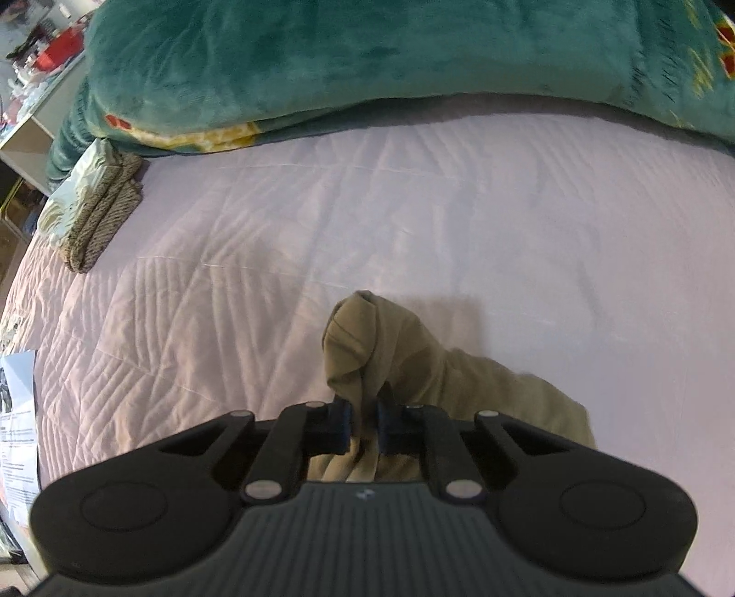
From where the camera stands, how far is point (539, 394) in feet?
0.628

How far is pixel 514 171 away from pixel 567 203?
0.061 metres

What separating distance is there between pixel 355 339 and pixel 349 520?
82mm

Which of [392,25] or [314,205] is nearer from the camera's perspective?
[392,25]

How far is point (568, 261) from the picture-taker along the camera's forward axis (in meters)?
0.257

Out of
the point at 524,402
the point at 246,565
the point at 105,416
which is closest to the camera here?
the point at 246,565

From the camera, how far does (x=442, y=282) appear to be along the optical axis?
26.7cm

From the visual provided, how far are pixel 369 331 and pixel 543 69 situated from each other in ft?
1.036

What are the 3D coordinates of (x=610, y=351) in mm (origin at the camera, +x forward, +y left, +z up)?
(229, -193, -28)

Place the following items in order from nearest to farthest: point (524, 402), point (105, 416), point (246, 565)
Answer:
point (246, 565) < point (524, 402) < point (105, 416)

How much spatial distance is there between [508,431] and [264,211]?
0.305 metres

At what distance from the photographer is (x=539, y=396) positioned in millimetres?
191

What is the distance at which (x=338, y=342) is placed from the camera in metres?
0.129

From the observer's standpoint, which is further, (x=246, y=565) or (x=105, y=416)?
(x=105, y=416)

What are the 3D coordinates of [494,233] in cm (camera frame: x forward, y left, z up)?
(27.5, -10.4, 7.1)

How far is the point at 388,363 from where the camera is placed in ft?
0.426

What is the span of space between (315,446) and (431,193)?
26.5 centimetres

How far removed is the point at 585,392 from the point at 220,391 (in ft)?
0.971

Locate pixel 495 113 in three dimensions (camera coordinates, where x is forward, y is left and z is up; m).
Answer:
(0.319, -0.138, 0.229)

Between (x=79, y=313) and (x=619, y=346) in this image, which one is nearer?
(x=619, y=346)

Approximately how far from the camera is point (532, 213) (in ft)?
0.905

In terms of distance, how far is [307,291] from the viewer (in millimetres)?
282

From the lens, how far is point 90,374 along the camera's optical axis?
293mm
